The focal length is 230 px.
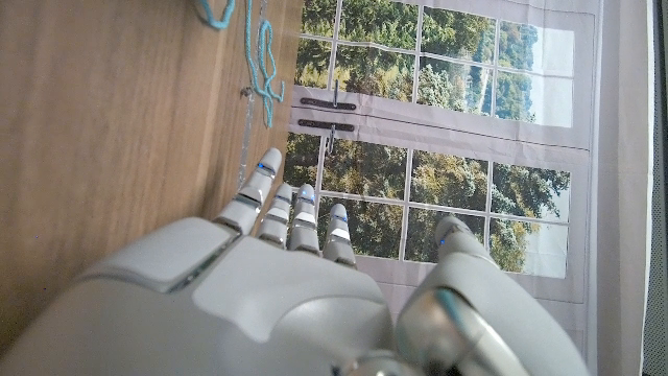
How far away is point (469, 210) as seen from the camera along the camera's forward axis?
0.51m

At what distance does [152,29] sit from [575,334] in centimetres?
76.5

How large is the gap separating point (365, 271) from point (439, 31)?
0.54 m

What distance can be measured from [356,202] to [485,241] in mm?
292

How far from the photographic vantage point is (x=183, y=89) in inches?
3.15

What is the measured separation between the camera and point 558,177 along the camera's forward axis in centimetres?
51.3

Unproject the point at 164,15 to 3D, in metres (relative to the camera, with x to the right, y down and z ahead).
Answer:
(-0.050, -0.048, 0.067)

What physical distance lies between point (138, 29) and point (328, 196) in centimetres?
46.5

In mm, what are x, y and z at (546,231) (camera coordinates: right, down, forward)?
(455, 71, 505)

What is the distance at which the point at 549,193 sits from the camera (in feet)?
1.68

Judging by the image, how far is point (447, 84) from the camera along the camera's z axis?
53.2 centimetres

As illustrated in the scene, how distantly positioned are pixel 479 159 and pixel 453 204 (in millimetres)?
111

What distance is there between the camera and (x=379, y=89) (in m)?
0.54

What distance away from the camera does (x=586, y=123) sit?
0.52 metres

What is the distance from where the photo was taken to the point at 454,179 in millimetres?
514

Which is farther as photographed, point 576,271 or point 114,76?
point 576,271

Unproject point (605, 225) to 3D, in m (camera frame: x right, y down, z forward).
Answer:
(0.581, 0.058, 0.502)

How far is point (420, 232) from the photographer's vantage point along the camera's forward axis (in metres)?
0.51

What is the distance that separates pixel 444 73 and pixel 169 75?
0.59 meters

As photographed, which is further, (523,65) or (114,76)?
(523,65)
